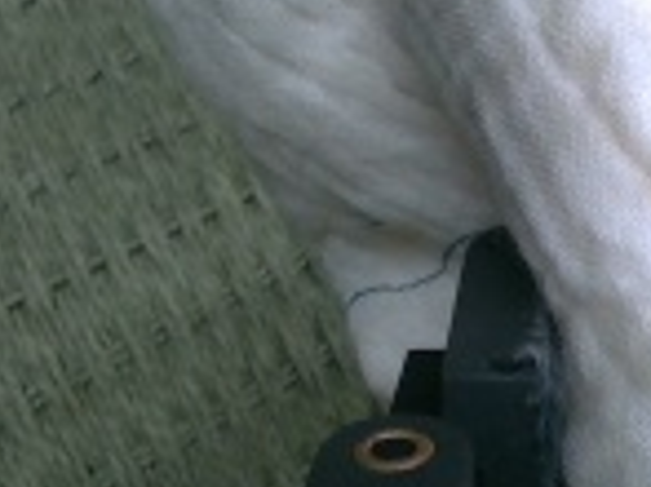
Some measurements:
[INFO] can see the cloth: Y
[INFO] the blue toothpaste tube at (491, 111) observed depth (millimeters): Not in frame
